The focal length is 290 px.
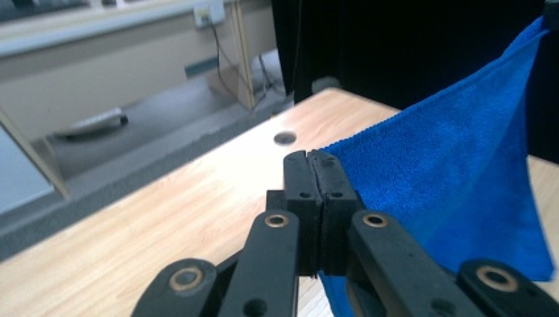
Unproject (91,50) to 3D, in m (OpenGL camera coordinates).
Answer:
(-0.818, 0.467, -1.232)

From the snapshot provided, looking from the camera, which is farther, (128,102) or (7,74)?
(128,102)

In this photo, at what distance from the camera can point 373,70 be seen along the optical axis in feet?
4.991

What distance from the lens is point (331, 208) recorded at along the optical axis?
7.8cm

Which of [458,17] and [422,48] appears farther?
[422,48]

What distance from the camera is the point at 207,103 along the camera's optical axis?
80.38 inches

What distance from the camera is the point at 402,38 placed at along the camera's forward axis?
4.284 feet

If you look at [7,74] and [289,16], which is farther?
[289,16]

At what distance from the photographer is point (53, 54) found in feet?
3.784

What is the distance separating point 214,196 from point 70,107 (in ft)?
3.865

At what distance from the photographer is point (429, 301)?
4.6 centimetres

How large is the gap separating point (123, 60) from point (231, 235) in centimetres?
125.4

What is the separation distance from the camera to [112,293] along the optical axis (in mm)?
375

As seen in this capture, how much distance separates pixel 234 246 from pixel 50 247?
291mm

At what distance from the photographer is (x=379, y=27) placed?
1.374 metres

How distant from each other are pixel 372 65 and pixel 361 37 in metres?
0.152

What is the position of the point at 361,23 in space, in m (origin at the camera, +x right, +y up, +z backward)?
(0.415, 0.686, -1.444)

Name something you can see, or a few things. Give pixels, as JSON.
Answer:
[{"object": "cloth", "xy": [455, 159]}]
